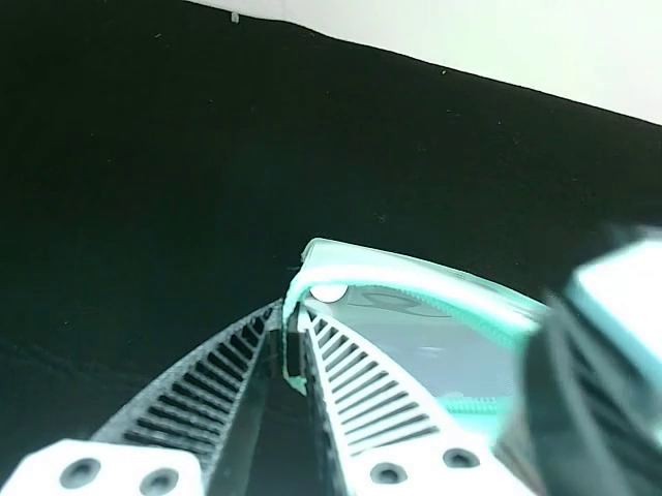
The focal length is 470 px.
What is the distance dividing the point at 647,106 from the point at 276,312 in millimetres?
354

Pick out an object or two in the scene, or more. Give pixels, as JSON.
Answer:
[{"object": "mint-green translucent plastic pouch", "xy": [434, 321]}]

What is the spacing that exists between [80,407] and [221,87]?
0.219m

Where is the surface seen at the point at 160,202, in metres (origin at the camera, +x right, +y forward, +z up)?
(-0.108, 0.299, 0.029)

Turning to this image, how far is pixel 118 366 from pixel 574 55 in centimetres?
37.6

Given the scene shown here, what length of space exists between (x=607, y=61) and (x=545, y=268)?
164mm

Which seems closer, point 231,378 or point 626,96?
point 231,378

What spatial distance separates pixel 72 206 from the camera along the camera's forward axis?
29.2 centimetres

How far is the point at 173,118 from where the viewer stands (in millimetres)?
313

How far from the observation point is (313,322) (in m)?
0.134

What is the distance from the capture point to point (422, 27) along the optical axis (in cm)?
34.3

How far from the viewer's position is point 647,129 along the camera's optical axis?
35.6cm

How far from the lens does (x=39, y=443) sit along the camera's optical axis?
257 millimetres

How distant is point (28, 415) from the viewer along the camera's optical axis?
0.855ft

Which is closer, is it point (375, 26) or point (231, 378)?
point (231, 378)

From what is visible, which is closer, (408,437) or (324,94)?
(408,437)

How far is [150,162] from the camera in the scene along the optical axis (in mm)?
304

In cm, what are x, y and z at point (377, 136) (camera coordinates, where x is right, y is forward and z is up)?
(3.3, 32.7, 7.8)
